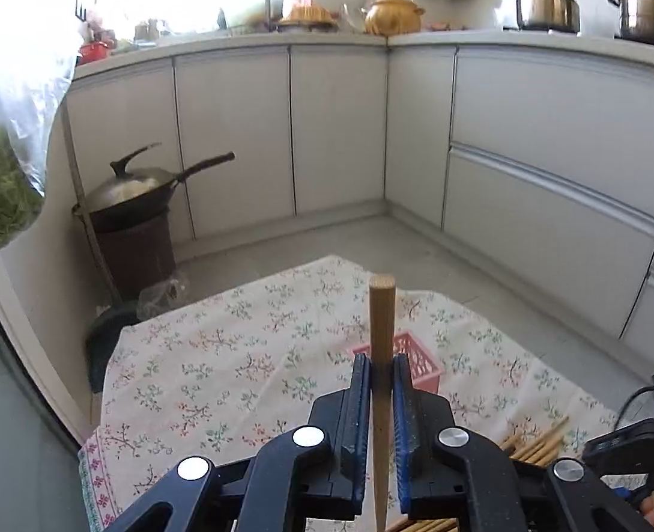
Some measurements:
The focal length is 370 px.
(1) The wooden chopstick at x=382, y=327 vs the stand at x=137, y=254, which is nearer the lens?
Solution: The wooden chopstick is nearer.
(2) Pixel x=320, y=1 vs the pink perforated basket at x=420, y=360, which is nearer the lens?
Solution: The pink perforated basket at x=420, y=360 is nearer.
(3) Pixel x=444, y=376 vs pixel x=164, y=17, which is nearer the lens?
Solution: Pixel x=444, y=376 is nearer.
(4) Pixel x=236, y=194 vs pixel x=199, y=129, which is nearer the lens?
Solution: Pixel x=199, y=129 is nearer.
(5) Pixel x=258, y=77 vs pixel x=301, y=212, which is nearer the lens?
Solution: Pixel x=258, y=77 is nearer.
